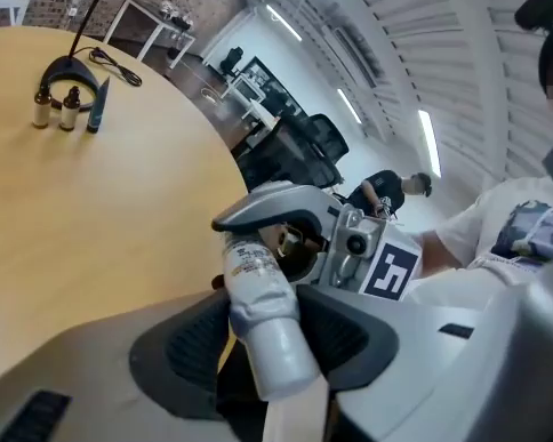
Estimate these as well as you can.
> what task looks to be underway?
picking up or placing a bottle
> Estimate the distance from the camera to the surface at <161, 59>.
75.0 inches
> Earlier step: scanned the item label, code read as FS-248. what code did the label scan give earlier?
FS-248
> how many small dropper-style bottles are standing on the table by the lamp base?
two
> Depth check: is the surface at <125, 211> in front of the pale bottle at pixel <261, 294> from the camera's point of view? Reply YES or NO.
NO
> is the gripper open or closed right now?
It's partly open, with its jaws around an object.
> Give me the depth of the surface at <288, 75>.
159.9 inches
